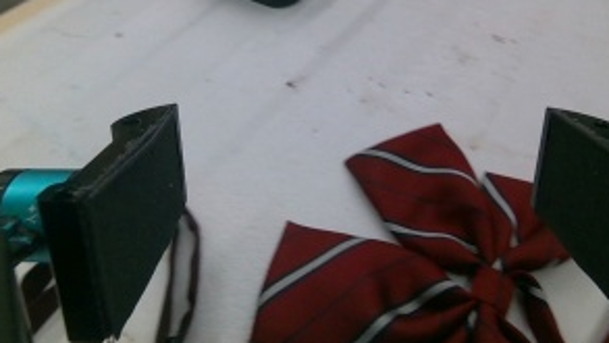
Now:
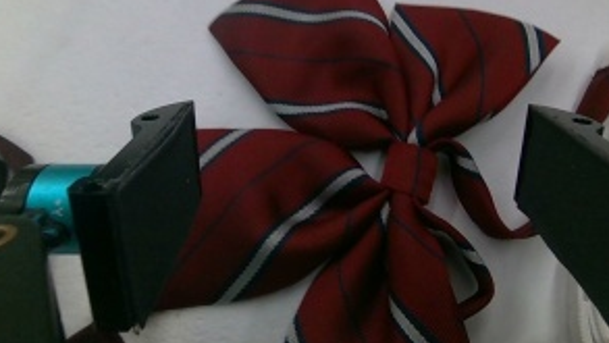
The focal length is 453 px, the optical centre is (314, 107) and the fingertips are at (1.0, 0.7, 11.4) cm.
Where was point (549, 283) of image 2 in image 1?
out of view
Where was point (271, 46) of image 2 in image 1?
[391, 183]
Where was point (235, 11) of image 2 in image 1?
[367, 153]
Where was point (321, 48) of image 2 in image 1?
[428, 191]
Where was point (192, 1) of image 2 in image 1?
[333, 141]
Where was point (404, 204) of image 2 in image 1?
[488, 312]
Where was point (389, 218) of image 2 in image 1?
[475, 322]
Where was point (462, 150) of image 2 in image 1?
[534, 283]
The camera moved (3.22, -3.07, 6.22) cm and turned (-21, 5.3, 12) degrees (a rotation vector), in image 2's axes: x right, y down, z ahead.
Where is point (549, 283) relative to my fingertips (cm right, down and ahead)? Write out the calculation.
Same point in image 1: out of view, so can't triangulate
Estimated depth ≈ 13.3 cm
Right of the camera = (x - centre x) * depth / focal length = (549 - 314) * 13.3 / 453 = 6.9 cm
Down from the camera = (y - centre y) * depth / focal length = (283 - 107) * 13.3 / 453 = 5.2 cm
From the fingertips = (right, down, depth) - fingertips = (6.9, 5.2, 13.3) - (1.0, 0.7, 11.4) = (5.9, 4.5, 1.9) cm
Between the fingers? no
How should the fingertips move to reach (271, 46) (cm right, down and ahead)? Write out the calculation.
Same point in image 1: (391, 183)
Lens distortion: small
With the camera's turn undone = (391, 183) rotated by (21, -5.3, -12) degrees = (345, 3)
Disparity in x = 345 - 271 = 74 px
Pixels from centre = 345 - 314 = 31 px
Depth = (focal length * move right - pixels from centre * move ahead) / disparity = (453 * 3.22 - 31 * 6.22) / 74 = (1458.66 - 192.82) / 74 = 1265.84 / 74 = 17.1 cm
Right of the camera = (x - centre x) * depth / focal length = (271 - 314) * 17.1 / 453 = -1.6 cm
Down from the camera = (y - centre y) * depth / focal length = (46 - 107) * 17.1 / 453 = -2.3 cm
From the fingertips = (right, down, depth) - fingertips = (-1.6, -2.3, 17.1) - (1.0, 0.7, 11.4) = (-2.6, -3.0, 5.7) cm
Between the fingers? no
